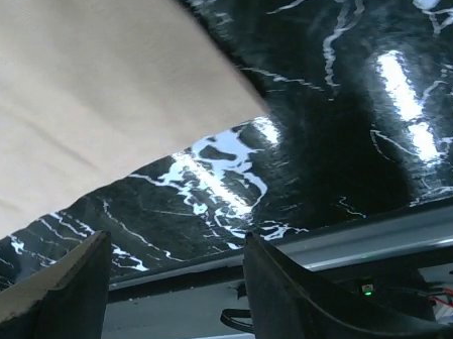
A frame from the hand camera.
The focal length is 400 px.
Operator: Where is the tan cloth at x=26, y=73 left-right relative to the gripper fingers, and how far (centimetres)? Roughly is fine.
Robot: 6 cm left.
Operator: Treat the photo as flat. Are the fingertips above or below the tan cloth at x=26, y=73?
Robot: Below.
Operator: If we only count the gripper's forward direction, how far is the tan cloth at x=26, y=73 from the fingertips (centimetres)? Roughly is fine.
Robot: Approx. 6 cm.
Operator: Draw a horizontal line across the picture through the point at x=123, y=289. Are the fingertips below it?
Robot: No.
